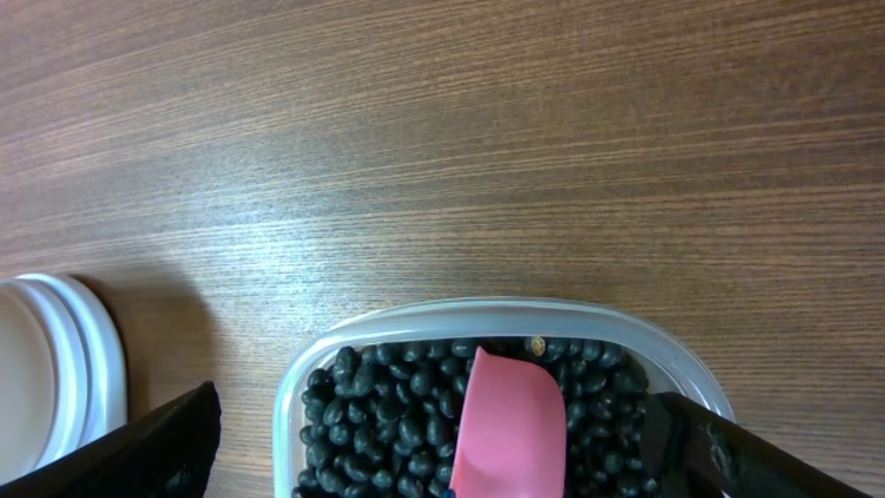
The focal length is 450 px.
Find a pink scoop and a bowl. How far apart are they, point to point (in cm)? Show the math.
Pink scoop: pixel (512, 433), depth ≈ 14.3 cm
Bowl: pixel (474, 317), depth ≈ 15.6 cm
Difference across the image ≈ 3.7 cm
Depth difference = 15.6 - 14.3 = 1.3 cm
Straight-line distance = sqrt(difference across the image^2 + depth difference^2) = sqrt(3.7^2 + 1.3^2) = 3.9 cm
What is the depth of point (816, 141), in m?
0.186
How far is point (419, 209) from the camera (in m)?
0.242
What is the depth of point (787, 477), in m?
0.061
